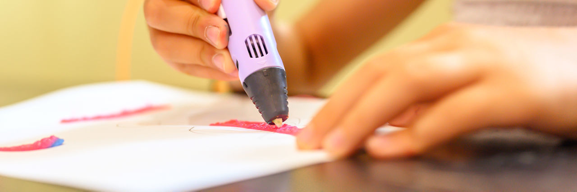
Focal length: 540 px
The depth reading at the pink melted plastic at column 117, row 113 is 307mm.
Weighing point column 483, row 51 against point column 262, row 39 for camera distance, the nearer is point column 483, row 51.
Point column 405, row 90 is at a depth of 179mm.
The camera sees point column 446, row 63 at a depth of 180mm.
